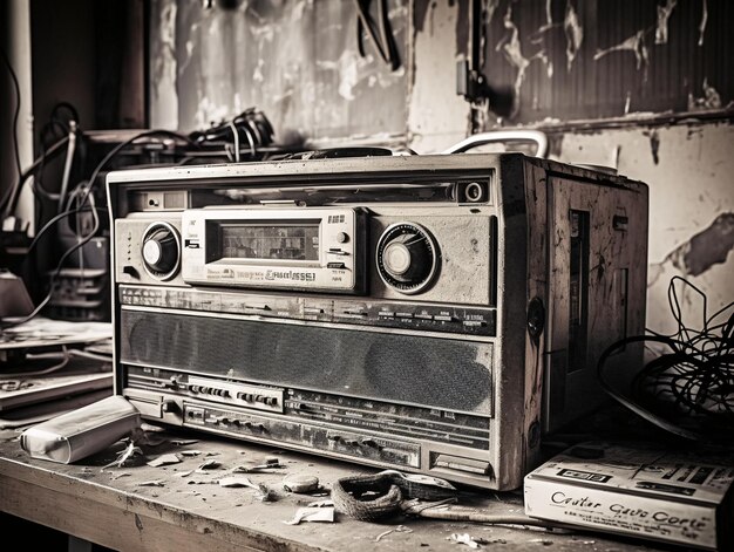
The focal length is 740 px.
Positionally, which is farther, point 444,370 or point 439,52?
point 439,52

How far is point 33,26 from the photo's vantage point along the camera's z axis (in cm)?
196

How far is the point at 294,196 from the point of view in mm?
980

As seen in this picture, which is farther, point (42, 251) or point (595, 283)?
point (42, 251)

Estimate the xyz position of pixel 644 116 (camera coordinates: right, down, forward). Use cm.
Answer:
(50, -29, 134)

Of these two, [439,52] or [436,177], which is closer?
[436,177]

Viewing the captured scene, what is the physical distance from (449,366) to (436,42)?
37.7 inches

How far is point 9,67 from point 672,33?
1639 mm

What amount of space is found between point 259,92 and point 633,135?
0.95 m

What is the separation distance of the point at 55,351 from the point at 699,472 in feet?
4.48

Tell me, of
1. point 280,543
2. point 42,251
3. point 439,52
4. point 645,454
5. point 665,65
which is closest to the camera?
point 280,543

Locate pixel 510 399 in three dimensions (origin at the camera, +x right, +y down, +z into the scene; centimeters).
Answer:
(16, 13, 80)

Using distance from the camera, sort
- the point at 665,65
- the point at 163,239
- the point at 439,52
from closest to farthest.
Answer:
the point at 163,239
the point at 665,65
the point at 439,52

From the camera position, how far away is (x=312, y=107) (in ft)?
5.90

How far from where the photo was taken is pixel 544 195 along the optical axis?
85 centimetres

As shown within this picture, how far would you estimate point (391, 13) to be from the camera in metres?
1.65

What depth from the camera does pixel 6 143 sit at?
2033mm

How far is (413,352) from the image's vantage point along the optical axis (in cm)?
86

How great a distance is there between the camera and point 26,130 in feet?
6.55

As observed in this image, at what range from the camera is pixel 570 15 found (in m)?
1.42

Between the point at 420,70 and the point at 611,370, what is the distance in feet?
2.71

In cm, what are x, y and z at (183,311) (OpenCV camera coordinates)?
(-27, 5, 108)

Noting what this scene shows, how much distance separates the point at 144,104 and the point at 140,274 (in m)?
1.11
